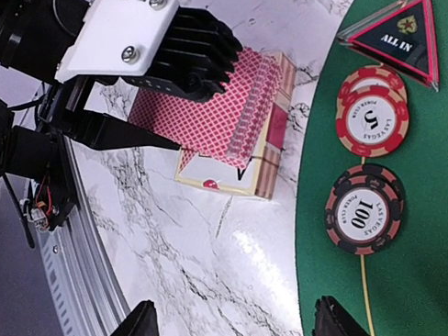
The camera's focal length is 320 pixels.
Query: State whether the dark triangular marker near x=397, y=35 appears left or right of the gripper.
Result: right
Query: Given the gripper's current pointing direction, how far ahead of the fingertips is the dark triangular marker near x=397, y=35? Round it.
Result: 11 centimeters
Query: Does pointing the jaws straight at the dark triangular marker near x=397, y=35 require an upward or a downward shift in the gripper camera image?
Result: up
